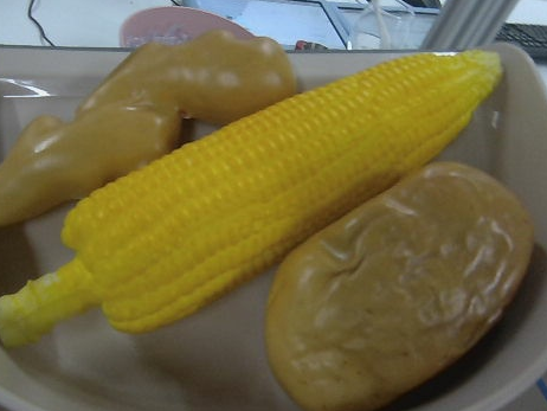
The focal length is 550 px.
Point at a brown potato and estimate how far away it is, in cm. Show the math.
Location: (401, 282)
Edge pixels: (274, 371), (523, 207)
Apparent span = sqrt((523 - 274)^2 + (371 - 207)^2) = 298 px
Actual span: about 8.9 cm
Distance = focal length * actual span / apparent span = 550 * 8.9 / 298 = 16.4 cm
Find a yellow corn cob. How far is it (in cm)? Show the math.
Location: (271, 210)
Edge pixels: (215, 131), (279, 257)
Apparent span = sqrt((279 - 215)^2 + (257 - 131)^2) = 141 px
Actual span: about 4.5 cm
Distance = focal length * actual span / apparent span = 550 * 4.5 / 141 = 17.6 cm
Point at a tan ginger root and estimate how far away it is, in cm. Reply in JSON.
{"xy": [130, 128], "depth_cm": 19.8}
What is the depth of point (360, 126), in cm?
17.8
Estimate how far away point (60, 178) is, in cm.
20.2
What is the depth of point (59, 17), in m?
0.779
